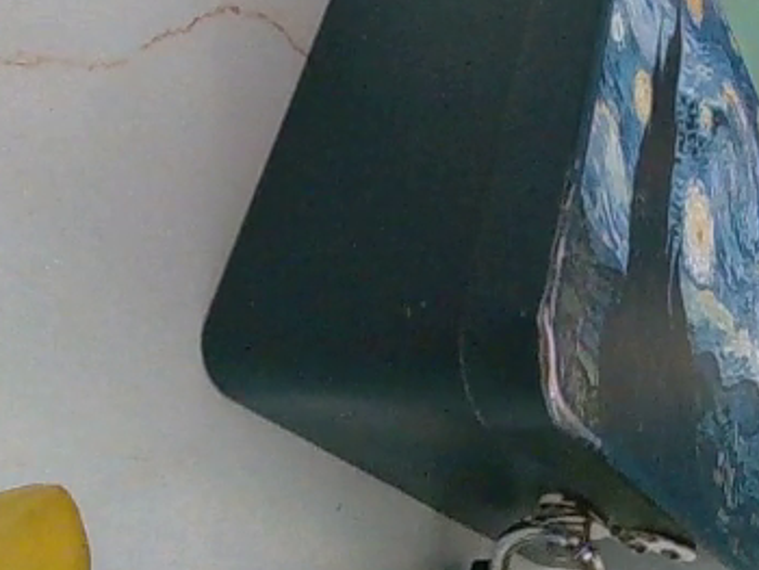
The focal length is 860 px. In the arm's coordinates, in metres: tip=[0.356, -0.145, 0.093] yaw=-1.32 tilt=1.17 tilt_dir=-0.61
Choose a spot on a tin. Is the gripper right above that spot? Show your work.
Tin: pixel (410, 254)
Spot straight below the gripper: (35, 489)
Offset right in the image ≈ 0.038 m
Offset up in the image ≈ 0.038 m
Image right, in the arm's axes = (cos(yaw), sin(yaw)) = (cos(-1.32), sin(-1.32)) = (0.248, -0.969)
Image up, in the arm's axes = (-sin(yaw), cos(yaw)) = (0.969, 0.248)
Move = offset right × image right + offset up × image up = 0.038 × (0.248, -0.969) + 0.038 × (0.969, 0.248) = (0.046, -0.027) m
New position = tip + move = (0.356, -0.145) + (0.046, -0.027) = (0.402, -0.172) m
Distance to move = √(0.046² + (-0.027)²) = 0.053 m
Lined up (within 0.02 m)? 0.053 ≥ 0.02, so no
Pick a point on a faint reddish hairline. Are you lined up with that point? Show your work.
Faint reddish hairline: pixel (150, 40)
Spot straight below the gripper: (35, 489)
Offset right in the image ≈ 0.015 m
Offset up in the image ≈ 0.079 m
Image right, in the arm's axes = (cos(yaw), sin(yaw)) = (cos(-1.32), sin(-1.32)) = (0.248, -0.969)
Image up, in the arm's axes = (-sin(yaw), cos(yaw)) = (0.969, 0.248)
Move = offset right × image right + offset up × image up = 0.015 × (0.248, -0.969) + 0.079 × (0.969, 0.248) = (0.080, 0.005) m
New position = tip + move = (0.356, -0.145) + (0.080, 0.005) = (0.436, -0.140) m
Distance to move = √(0.080² + 0.005²) = 0.080 m
Lined up (within 0.02 m)? 0.080 ≥ 0.02, so no
